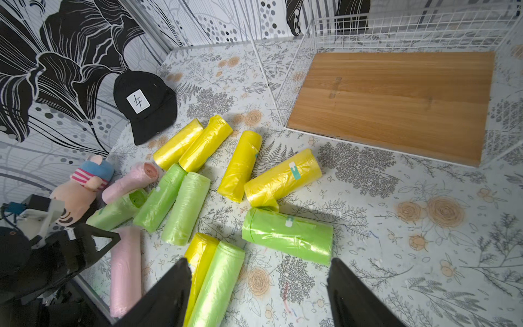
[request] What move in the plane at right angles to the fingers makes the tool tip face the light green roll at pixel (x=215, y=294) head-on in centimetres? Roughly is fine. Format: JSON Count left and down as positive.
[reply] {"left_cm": 7, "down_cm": 20}
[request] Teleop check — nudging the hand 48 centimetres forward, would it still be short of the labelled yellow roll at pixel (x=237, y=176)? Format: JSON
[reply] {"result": false}
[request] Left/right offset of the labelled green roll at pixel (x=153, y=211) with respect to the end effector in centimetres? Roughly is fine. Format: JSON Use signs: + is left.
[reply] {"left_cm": 22}
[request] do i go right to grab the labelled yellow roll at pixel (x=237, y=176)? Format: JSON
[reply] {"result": false}
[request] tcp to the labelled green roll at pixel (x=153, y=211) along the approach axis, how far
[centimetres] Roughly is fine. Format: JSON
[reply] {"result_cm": 24}
